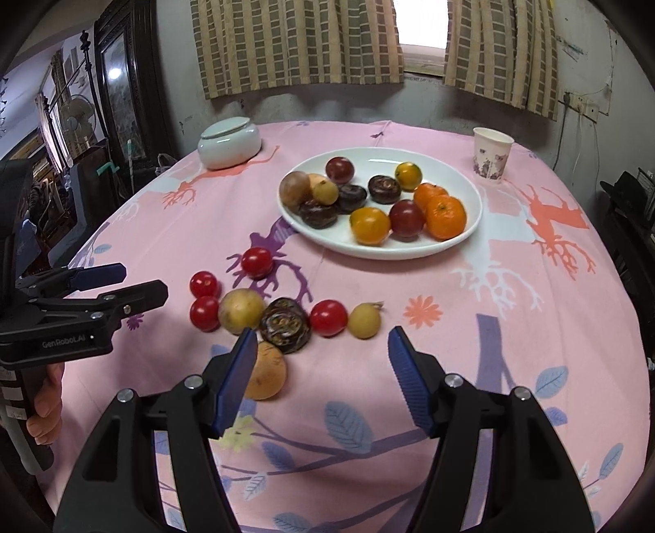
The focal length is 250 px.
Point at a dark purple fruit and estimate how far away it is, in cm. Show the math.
Pixel: (319, 217)
Edge pixels: (299, 210), (336, 220)
Size in pixels = sqrt((336 - 299)^2 + (220 - 210)^2) = 38 px
Physical size ≈ 4.2 cm
Depth = focal length * physical size / size in pixels = 250 * 4.2 / 38 = 27.6 cm
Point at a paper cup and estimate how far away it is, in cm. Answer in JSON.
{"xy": [492, 145], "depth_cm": 28.9}
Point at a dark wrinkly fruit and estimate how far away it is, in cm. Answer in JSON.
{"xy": [383, 187], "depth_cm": 29.4}
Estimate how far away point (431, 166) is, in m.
0.338
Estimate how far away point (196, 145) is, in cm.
124.9
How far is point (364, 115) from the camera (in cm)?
91.8
